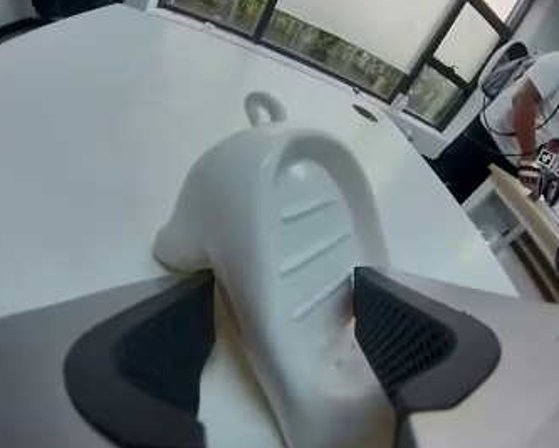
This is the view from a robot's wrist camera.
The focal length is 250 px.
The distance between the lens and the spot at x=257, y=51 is 1747 millimeters.
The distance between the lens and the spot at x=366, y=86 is 2335 millimeters.
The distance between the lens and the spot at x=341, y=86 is 2115 millimeters.
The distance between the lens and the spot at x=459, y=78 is 2261 millimeters.
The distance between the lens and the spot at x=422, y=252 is 231 millimeters.
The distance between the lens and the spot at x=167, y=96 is 207 millimeters.
